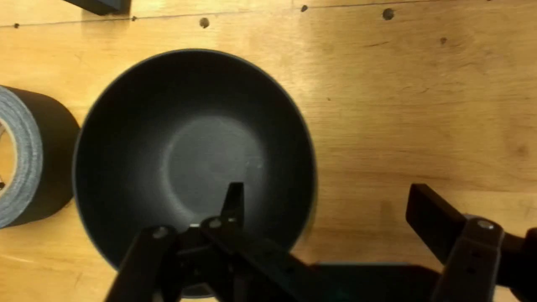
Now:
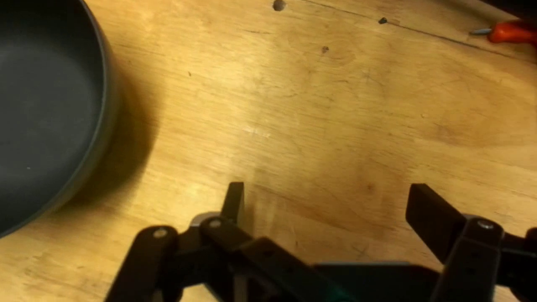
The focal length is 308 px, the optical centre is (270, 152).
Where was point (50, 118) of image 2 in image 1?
[230, 168]
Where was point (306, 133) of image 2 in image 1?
[448, 119]
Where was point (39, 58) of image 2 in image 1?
[205, 124]
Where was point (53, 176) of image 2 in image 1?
[251, 213]
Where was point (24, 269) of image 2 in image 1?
hidden
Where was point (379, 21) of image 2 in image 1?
out of view
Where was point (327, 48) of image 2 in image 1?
[445, 39]
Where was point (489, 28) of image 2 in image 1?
out of view
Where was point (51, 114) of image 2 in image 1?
[230, 165]
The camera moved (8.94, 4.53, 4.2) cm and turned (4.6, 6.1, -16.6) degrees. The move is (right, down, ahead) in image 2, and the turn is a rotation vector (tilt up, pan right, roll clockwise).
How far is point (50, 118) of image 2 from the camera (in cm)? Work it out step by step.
Same point in image 1: (230, 168)
Lens distortion: small
Corrected for the turn = (230, 168) rotated by (-4.6, -6.1, 16.6) degrees = (190, 176)
Disparity in x = 190 - 50 = 140 px
Pixels from centre = 190 - 270 = -80 px
Depth = (focal length × move right - pixels from centre × move ahead) / disparity = (308 × 8.94 - (-80) × 4.2) / 140 = (2753.52 - (-336)) / 140 = 3089.52 / 140 = 22.1 cm
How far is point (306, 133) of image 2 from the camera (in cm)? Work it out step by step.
Same point in image 1: (448, 119)
Lens distortion: small
Corrected for the turn = (448, 119) rotated by (-4.6, -6.1, 16.6) degrees = (406, 189)
Disparity in x = 406 - 306 = 100 px
Pixels from centre = 406 - 270 = 136 px
Depth = (focal length × move right - pixels from centre × move ahead) / disparity = (308 × 8.94 - 136 × 4.2) / 100 = (2753.52 - 571.2) / 100 = 2182.32 / 100 = 21.8 cm
